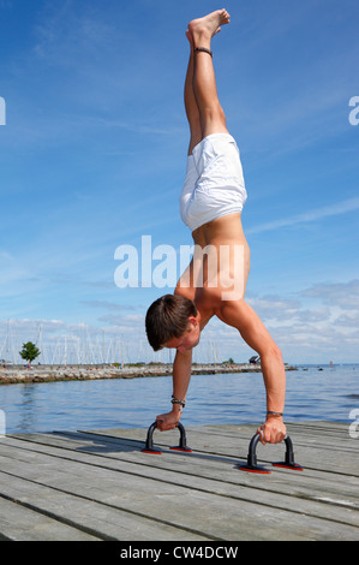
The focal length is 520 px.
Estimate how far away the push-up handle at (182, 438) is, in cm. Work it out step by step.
Edges: (141, 450), (191, 450)
Real size ≈ 36.1 cm
Apparent size = 191 - 141 = 50 px
Distance = focal length × real size / apparent size = 520 × 36.1 / 50 = 375.4 cm
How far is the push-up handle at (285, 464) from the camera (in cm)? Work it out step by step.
Edges: (246, 461), (303, 469)
Real size ≈ 33.3 cm
Apparent size = √((303 - 246)² + (469 - 461)²) = 58 px
Distance = focal length × real size / apparent size = 520 × 33.3 / 58 = 298.6 cm
